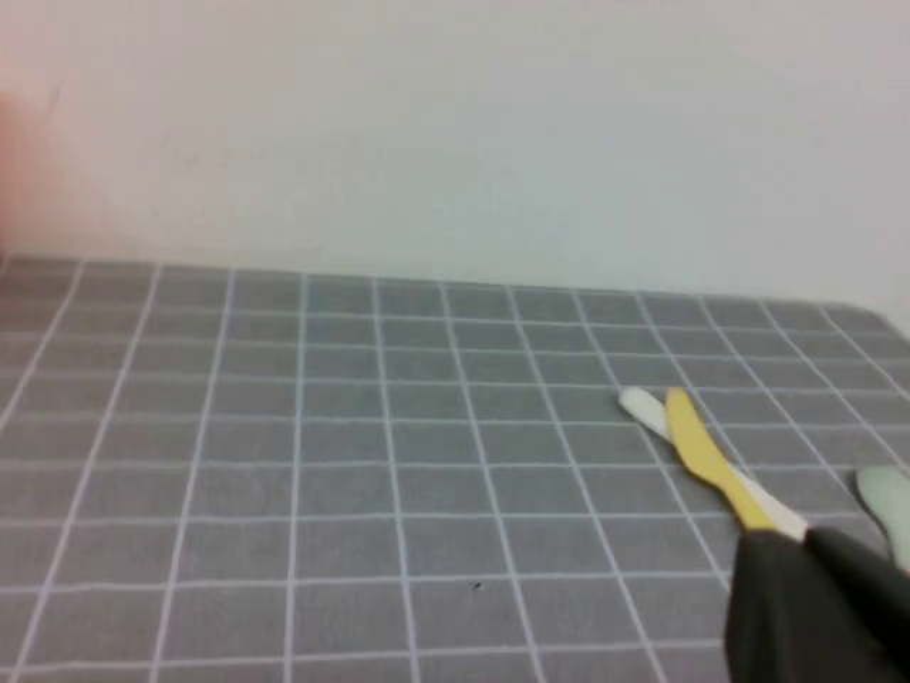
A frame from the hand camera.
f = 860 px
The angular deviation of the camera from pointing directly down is 59 degrees.
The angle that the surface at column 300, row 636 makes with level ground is 0 degrees.
